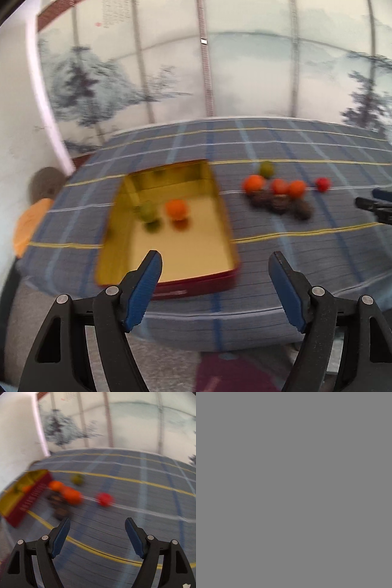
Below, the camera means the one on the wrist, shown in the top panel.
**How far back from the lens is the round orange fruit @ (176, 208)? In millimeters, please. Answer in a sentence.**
The round orange fruit @ (176, 208) has a depth from the camera of 294 mm.

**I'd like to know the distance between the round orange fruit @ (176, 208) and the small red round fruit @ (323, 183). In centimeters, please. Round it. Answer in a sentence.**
The 3D distance between the round orange fruit @ (176, 208) and the small red round fruit @ (323, 183) comes to 28 cm.

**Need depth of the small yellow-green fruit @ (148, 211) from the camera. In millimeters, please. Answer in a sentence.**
The estimated depth of the small yellow-green fruit @ (148, 211) from the camera is 296 mm.

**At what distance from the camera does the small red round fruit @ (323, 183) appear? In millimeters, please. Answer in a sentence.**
The distance between the lens and the small red round fruit @ (323, 183) is 299 mm.

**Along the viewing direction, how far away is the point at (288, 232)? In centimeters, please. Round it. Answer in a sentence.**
From the viewpoint of this photo, the point at (288, 232) is 26 cm away.

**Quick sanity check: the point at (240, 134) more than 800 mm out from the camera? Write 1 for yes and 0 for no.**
0

